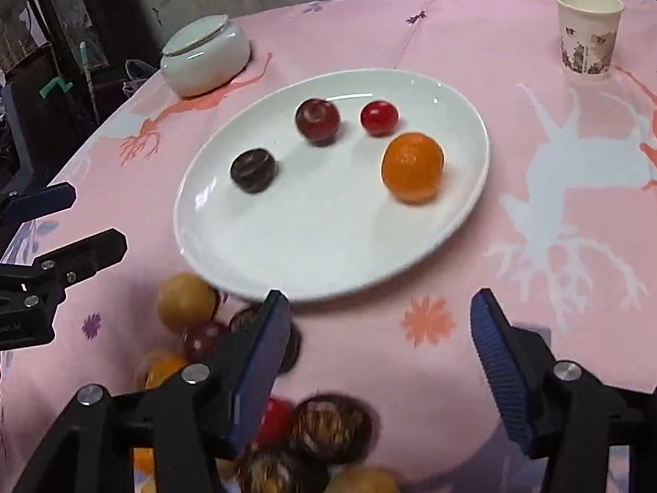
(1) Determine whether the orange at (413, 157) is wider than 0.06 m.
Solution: Nope.
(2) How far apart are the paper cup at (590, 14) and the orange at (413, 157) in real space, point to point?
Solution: 0.222 m.
